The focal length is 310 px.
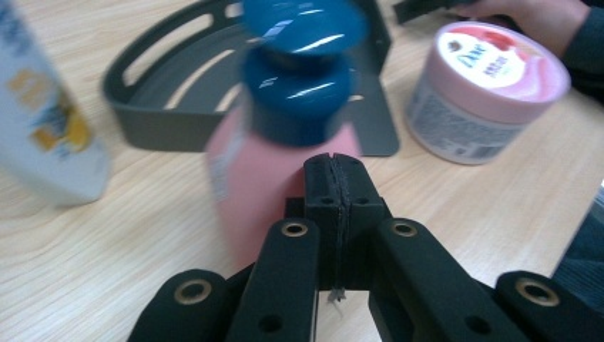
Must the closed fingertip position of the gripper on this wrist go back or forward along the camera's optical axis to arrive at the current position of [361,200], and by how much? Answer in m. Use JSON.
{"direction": "back", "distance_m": 0.031}

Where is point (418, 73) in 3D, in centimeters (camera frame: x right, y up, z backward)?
(12.1, 10.2, -32.2)

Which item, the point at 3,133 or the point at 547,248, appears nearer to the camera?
the point at 3,133

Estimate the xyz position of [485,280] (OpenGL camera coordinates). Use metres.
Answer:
(0.118, -0.070, -0.199)

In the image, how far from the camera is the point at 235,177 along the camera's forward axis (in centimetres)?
11.4

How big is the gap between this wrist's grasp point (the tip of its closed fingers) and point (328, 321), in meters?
0.098

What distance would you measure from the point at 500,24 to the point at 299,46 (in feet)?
1.221

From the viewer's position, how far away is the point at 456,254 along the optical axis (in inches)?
8.16

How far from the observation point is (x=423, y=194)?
0.233 metres

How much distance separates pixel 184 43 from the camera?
0.293 m

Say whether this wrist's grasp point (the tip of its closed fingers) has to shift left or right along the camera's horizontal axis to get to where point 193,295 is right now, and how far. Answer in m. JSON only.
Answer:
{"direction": "left", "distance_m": 0.031}

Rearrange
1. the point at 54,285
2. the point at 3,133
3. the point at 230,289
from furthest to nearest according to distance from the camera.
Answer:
the point at 54,285 > the point at 3,133 > the point at 230,289

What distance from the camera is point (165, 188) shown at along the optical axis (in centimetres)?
21.0

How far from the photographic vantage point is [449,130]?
0.234m

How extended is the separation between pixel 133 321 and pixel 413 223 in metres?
0.160

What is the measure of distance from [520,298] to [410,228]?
2.5cm

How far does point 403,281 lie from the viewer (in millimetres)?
60

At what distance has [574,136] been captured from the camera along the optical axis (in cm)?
29.2

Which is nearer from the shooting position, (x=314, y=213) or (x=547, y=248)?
(x=314, y=213)

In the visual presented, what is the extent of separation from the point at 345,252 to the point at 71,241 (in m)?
0.181

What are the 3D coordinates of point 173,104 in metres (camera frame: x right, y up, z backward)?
(-0.107, 0.055, -0.256)

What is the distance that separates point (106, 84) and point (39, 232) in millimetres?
101

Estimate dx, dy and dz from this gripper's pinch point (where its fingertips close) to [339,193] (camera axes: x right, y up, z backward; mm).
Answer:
(1, 1, 28)

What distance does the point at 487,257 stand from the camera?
0.208 metres

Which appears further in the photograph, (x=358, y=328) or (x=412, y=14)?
(x=412, y=14)

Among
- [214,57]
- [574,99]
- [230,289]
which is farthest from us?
[574,99]

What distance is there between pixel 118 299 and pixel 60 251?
0.159ft
